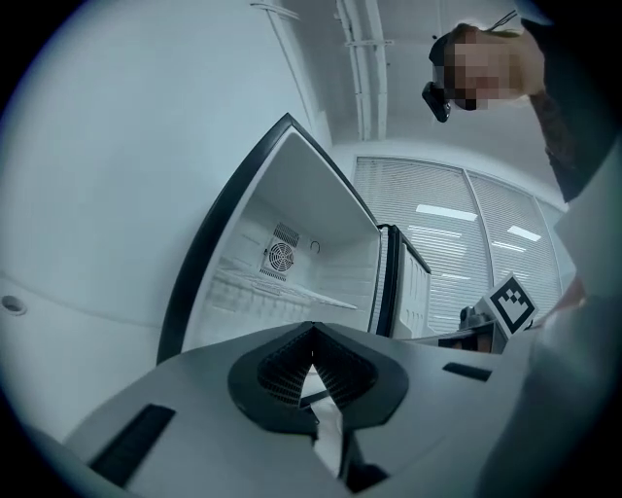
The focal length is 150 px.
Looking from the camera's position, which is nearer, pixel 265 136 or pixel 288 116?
pixel 265 136

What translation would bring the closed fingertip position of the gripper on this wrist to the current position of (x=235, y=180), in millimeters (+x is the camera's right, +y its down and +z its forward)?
(-92, -130, 34)

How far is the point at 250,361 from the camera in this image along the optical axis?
0.06m

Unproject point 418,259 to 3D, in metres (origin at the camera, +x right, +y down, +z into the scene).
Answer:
(0.429, 0.040, 0.508)

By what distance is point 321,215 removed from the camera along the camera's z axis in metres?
0.41

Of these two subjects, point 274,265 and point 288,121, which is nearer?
point 288,121

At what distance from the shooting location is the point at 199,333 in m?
0.25

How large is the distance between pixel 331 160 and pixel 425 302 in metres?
0.66

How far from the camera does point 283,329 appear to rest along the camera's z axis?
0.311 ft

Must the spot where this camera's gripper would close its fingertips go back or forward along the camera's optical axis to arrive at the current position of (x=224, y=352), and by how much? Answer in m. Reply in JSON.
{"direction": "back", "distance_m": 0.049}

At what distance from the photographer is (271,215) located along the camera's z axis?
0.41 m

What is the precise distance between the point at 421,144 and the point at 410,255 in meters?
1.51

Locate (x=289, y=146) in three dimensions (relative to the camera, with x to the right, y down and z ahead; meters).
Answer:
(-0.041, -0.192, 0.240)

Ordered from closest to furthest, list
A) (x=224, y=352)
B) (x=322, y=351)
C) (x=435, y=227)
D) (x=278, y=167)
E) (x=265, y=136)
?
(x=224, y=352) < (x=322, y=351) < (x=265, y=136) < (x=278, y=167) < (x=435, y=227)

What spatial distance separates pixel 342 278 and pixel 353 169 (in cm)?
116.5

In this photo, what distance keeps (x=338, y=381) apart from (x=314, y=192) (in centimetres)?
34.7

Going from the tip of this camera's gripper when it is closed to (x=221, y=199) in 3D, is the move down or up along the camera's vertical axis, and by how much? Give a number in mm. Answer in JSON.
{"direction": "up", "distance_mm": 105}

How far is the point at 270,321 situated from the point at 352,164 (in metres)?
1.42

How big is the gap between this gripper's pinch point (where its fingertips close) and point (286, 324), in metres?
0.36

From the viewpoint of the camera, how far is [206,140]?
34.1cm

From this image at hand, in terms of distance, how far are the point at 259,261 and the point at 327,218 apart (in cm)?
22.5

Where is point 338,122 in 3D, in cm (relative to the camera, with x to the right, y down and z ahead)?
(37.2, -170.3, 158.1)

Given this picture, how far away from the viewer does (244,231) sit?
1.160 feet

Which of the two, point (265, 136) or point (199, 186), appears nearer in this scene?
point (265, 136)

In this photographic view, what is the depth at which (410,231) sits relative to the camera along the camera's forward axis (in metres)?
0.96

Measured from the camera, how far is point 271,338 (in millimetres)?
80

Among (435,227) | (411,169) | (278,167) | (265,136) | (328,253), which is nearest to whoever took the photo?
(265,136)
